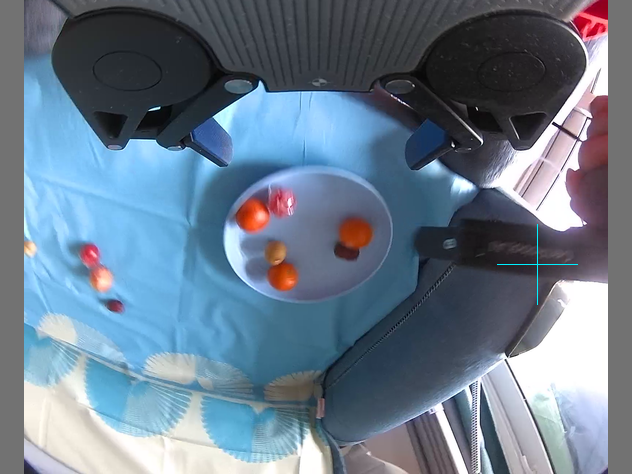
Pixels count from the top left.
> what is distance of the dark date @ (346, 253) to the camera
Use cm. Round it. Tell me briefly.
Looks like 33 cm.
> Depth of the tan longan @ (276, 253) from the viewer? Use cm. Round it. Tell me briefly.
31 cm or so.
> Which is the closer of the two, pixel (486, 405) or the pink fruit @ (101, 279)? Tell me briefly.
The pink fruit @ (101, 279), it seems.
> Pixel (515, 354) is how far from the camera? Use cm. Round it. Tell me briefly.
30 cm, roughly.
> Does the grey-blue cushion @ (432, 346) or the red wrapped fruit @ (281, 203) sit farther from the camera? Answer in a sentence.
The grey-blue cushion is further away.
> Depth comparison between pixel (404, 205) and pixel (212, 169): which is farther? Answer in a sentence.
That would be pixel (404, 205).
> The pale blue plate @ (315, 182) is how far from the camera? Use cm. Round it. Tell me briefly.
Somewhere near 28 cm.
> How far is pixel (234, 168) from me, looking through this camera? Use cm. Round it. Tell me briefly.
27 cm, roughly.
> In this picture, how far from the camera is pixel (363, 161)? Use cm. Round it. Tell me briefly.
28 cm from the camera.
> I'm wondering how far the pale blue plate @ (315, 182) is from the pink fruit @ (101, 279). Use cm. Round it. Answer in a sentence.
It comes to 33 cm.
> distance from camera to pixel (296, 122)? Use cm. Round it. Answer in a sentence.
It's roughly 25 cm from the lens.
